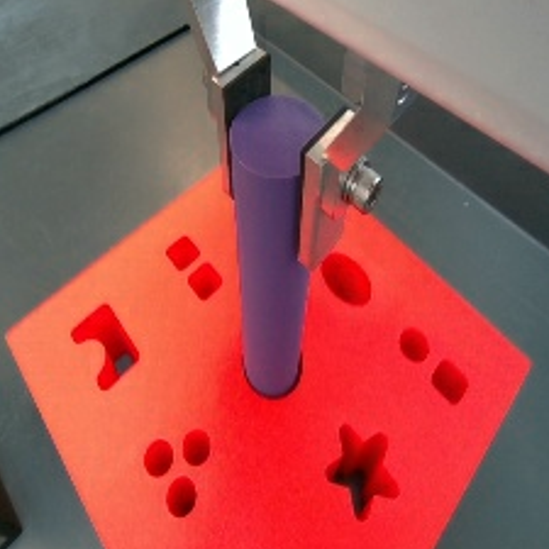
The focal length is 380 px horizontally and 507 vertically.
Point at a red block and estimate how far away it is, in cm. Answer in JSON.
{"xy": [193, 481], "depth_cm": 19.4}
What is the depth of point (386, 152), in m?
0.388
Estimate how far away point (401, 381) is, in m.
0.221
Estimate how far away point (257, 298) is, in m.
0.162
